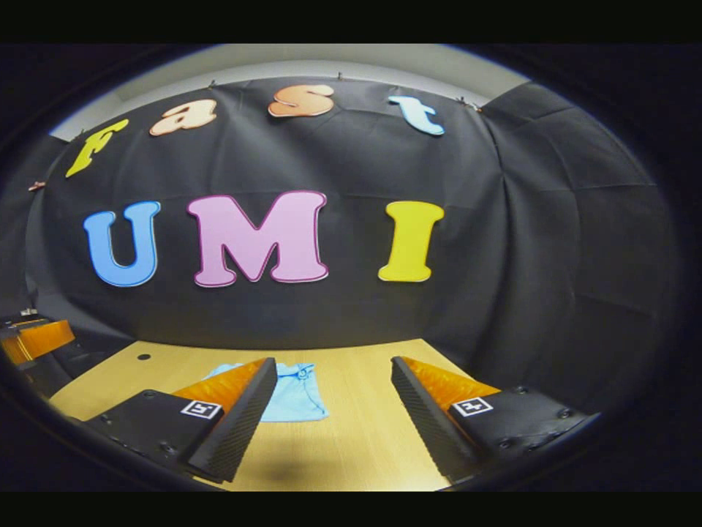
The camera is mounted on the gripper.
point (446, 223) range from camera	65 centimeters
camera-to-point (255, 138) distance	45 centimeters
point (377, 190) distance from viewpoint	57 centimeters
camera depth of point (439, 317)	75 centimeters
point (213, 134) z-depth	41 centimeters
